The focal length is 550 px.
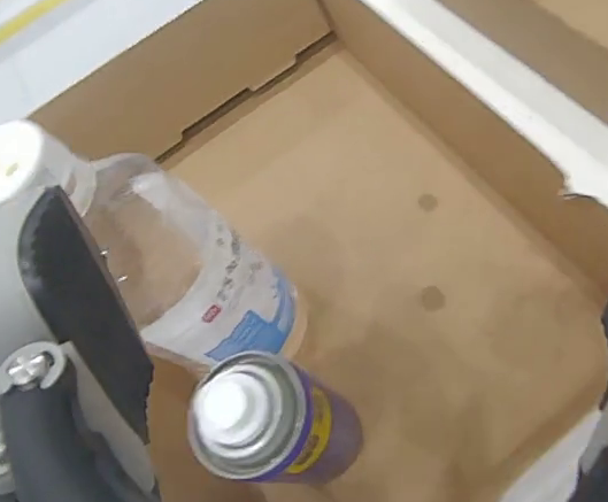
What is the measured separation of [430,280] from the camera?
29.8cm

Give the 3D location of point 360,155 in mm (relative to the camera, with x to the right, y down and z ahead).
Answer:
(35, -59, 341)

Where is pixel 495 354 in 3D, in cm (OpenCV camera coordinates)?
(9.6, 5.2, 27.3)

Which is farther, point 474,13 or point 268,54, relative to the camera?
point 268,54

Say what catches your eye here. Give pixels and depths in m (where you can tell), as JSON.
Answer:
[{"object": "purple spray can", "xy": [276, 421], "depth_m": 0.193}, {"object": "clear bottle", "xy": [184, 254]}]

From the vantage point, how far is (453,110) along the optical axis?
291 mm

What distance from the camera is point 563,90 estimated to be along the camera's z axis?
1.027 feet

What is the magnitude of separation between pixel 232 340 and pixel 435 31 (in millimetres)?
256

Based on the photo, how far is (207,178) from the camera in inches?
14.59

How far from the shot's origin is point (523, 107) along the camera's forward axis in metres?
0.322

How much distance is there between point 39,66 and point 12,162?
6.543 feet

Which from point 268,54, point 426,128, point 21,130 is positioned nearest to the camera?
point 21,130

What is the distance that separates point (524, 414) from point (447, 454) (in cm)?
4.1

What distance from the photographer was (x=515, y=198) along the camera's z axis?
29.0cm

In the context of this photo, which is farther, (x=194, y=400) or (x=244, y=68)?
(x=244, y=68)

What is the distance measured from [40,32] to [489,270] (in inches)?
83.04

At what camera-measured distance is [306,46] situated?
0.373 meters

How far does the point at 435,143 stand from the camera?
32.7cm
